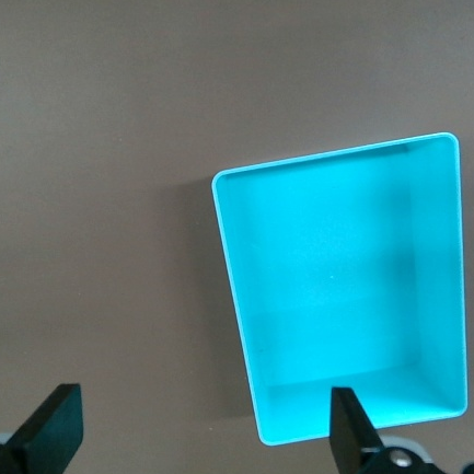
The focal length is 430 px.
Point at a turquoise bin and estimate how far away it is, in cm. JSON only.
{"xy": [340, 240], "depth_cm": 53.0}
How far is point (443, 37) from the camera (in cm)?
47.6
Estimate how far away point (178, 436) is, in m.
0.60
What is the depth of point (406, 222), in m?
0.53
